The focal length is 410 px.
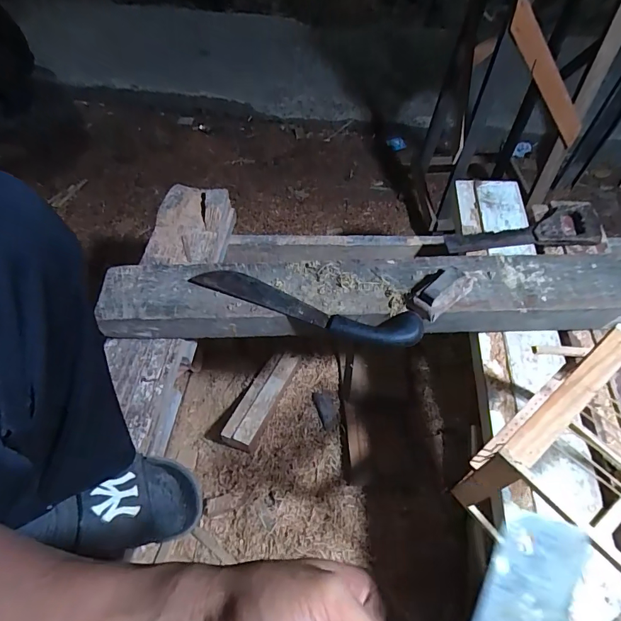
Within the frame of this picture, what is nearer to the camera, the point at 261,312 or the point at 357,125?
the point at 261,312

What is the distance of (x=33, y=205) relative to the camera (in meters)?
0.282

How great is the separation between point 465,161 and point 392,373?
1.082 meters

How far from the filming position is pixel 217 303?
2.126 ft

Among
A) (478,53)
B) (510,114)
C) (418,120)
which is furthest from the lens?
(418,120)

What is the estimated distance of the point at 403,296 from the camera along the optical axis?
650 mm

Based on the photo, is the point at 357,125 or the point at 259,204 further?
the point at 357,125

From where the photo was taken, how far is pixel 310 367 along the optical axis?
117.3 cm

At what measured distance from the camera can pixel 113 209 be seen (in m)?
1.725

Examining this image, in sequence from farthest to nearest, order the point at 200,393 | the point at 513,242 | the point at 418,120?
1. the point at 418,120
2. the point at 200,393
3. the point at 513,242

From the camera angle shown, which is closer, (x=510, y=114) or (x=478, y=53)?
(x=478, y=53)

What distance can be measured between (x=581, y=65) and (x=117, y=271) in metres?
1.550

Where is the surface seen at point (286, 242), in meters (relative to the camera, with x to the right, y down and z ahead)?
(-0.054, -0.152, 0.908)

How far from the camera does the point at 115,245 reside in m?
1.583

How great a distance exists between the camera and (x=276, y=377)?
43.72 inches

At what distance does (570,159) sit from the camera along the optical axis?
1793 mm

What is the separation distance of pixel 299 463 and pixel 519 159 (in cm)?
204.5

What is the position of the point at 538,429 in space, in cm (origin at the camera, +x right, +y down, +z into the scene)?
(21.8, 11.4, 39.0)

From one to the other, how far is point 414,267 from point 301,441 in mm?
559

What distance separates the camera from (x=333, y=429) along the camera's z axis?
1.030 meters

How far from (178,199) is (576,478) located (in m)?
0.853

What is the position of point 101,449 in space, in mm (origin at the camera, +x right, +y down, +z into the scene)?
(-225, 149, 438)

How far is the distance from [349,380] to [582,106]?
1111 millimetres
